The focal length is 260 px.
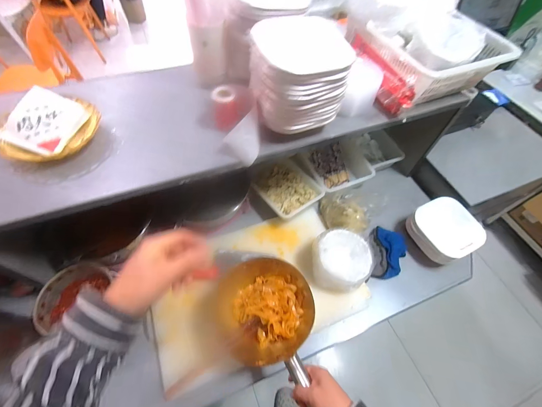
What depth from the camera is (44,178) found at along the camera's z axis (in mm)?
517

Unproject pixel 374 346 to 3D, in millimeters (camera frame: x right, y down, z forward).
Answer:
(555, 771, 1425)

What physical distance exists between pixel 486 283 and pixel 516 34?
50.31 inches

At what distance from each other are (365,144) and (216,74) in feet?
2.158

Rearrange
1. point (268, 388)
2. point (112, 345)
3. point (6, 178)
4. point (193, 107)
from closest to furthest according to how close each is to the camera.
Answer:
point (112, 345) < point (6, 178) < point (193, 107) < point (268, 388)

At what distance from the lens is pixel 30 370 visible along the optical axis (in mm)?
261

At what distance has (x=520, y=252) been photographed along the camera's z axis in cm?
153.1

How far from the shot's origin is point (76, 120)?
54.2cm

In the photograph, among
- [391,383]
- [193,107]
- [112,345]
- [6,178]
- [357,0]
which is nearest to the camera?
[112,345]

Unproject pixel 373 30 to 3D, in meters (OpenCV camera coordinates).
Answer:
(0.254, -0.430, 0.660)

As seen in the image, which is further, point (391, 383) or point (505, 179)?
point (391, 383)

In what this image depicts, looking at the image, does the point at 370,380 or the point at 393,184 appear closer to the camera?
the point at 393,184

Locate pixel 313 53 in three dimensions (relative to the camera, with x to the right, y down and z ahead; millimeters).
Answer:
(78, -275, 486)

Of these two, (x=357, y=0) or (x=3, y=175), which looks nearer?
(x=3, y=175)

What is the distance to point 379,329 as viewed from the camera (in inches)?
56.61

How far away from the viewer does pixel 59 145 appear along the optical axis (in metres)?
0.517

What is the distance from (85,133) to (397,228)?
35.20 inches

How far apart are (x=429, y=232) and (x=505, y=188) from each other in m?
0.334

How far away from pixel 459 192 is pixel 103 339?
0.998 meters

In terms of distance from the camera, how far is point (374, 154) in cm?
102.1

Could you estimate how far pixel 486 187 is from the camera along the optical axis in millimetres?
867

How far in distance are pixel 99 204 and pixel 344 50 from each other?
0.543 meters

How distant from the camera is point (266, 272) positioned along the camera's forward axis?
0.669m
